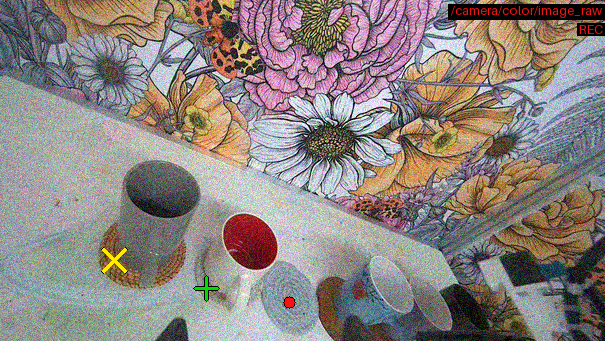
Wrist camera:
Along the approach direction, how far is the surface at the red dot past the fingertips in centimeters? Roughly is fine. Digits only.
22

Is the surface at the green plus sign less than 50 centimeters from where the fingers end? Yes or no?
Yes

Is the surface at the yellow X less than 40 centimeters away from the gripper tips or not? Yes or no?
Yes

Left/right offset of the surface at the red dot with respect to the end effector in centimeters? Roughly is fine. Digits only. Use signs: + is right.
4

